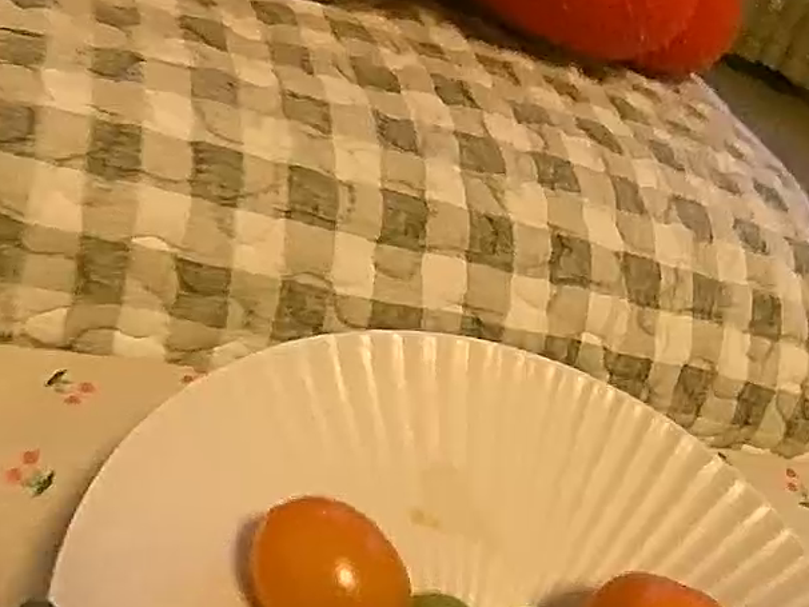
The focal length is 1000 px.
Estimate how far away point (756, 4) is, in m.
1.934
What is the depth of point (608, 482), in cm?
27.1
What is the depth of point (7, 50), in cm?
27.7
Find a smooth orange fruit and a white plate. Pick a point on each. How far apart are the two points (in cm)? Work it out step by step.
Smooth orange fruit: at (330, 582), depth: about 20.8 cm
White plate: at (515, 480), depth: about 26.7 cm
Difference in the image plane: about 5.6 cm
Depth difference = 26.7 - 20.8 = 5.9 cm
Straight-line distance = sqrt(difference in the image plane^2 + depth difference^2) = sqrt(5.6^2 + 5.9^2) = 8.1 cm
